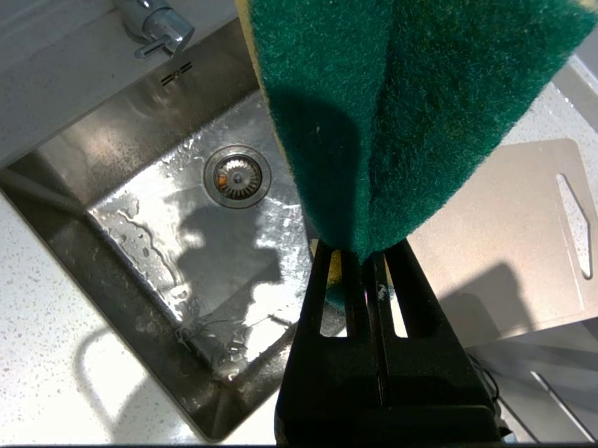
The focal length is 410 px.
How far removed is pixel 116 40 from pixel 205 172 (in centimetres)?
26.5

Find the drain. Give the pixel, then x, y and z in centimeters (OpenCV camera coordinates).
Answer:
(237, 176), at (-11.2, -8.6, 74.8)

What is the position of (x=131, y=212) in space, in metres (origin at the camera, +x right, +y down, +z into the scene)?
(-0.286, -0.020, 0.715)

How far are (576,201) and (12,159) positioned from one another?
0.719m

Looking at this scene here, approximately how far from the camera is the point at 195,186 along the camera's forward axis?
2.416 ft

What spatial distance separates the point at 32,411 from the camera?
428 millimetres

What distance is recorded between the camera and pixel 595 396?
29.12 inches

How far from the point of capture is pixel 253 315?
2.287ft

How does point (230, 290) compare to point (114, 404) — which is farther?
point (230, 290)

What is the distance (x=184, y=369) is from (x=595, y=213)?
0.609 m

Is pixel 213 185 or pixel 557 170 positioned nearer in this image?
pixel 557 170

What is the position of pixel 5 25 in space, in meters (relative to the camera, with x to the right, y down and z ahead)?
(-0.319, -0.217, 0.466)

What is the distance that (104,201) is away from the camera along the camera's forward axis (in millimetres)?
706

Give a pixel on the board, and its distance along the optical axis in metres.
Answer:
(519, 236), 0.518 metres

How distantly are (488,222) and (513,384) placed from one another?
742 millimetres

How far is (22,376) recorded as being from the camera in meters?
0.434

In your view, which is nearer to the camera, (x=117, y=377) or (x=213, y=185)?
(x=117, y=377)

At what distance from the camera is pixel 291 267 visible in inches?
28.35

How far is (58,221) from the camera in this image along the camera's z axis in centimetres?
56.8
